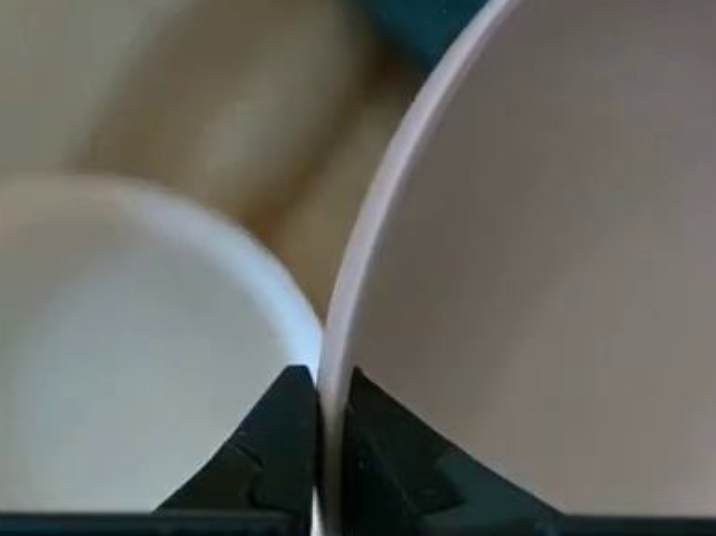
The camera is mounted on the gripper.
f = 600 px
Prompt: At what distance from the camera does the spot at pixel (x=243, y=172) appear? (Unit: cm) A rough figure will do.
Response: 24 cm

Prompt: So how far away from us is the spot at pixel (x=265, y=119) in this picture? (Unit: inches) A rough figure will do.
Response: 10 in

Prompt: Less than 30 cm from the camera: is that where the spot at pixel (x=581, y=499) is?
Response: yes

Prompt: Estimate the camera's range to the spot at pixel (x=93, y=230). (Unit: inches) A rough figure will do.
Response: 8 in

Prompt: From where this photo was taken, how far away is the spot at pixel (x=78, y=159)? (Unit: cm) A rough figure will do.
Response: 21 cm

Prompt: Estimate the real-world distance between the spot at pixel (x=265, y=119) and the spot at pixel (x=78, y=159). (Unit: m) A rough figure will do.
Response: 0.08 m

